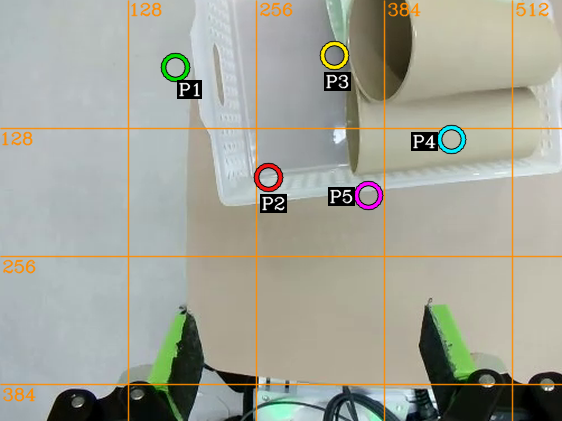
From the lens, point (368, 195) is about 15.0 inches away.
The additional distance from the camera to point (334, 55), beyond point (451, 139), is 3.1 inches.
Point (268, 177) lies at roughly 15.2 inches from the camera.
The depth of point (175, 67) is 48.6 inches.
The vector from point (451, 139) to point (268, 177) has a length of 6.9 inches.
